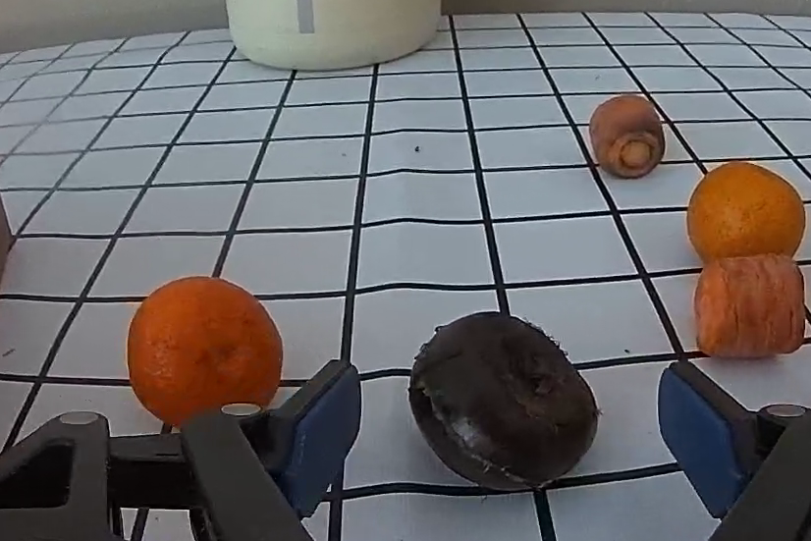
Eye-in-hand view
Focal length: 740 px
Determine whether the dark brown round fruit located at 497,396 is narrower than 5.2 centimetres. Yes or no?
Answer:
yes
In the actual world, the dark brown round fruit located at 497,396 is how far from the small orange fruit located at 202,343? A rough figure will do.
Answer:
approx. 7 centimetres
